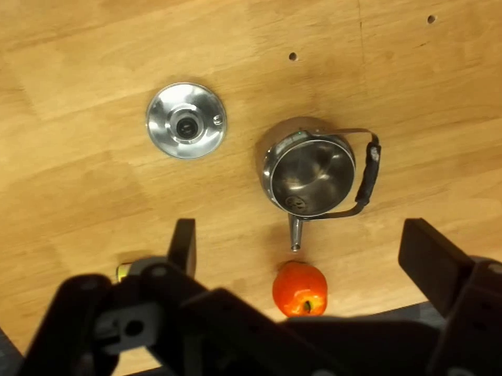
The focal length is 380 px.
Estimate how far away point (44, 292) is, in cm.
57.7
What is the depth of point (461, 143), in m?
0.507
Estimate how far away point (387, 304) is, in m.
0.639
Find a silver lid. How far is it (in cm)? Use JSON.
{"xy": [185, 121], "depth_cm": 43.7}
